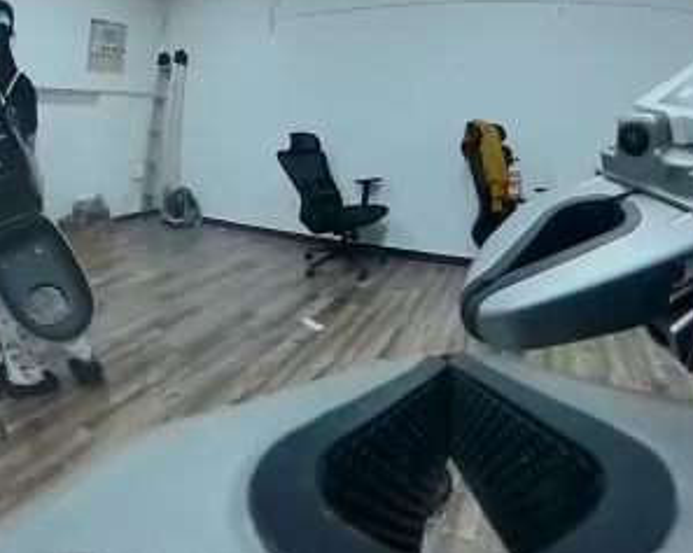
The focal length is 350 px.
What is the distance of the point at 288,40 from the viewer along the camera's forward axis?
2.842m

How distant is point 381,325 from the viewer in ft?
6.714

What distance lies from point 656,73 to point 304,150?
2855mm

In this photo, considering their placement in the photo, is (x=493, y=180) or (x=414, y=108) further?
(x=414, y=108)

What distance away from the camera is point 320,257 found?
9.470ft

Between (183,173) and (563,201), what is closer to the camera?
(563,201)

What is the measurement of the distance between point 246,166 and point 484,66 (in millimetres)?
2491

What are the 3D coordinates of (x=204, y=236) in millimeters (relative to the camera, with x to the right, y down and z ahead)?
(-1454, -361, 3627)

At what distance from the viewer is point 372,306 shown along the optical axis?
2.247 metres

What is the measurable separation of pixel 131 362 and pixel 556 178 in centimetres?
282.9

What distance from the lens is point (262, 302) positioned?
2.335m

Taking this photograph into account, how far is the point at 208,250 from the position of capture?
3254mm

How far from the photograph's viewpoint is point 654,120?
4.43 inches

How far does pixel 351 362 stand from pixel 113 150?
3793 millimetres

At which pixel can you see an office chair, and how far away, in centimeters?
(325, 201), 266.7 centimeters

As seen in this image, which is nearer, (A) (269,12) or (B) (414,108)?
(B) (414,108)

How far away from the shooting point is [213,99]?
347.8 cm

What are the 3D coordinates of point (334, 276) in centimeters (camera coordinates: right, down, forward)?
(-8.8, 0.2, 270.3)
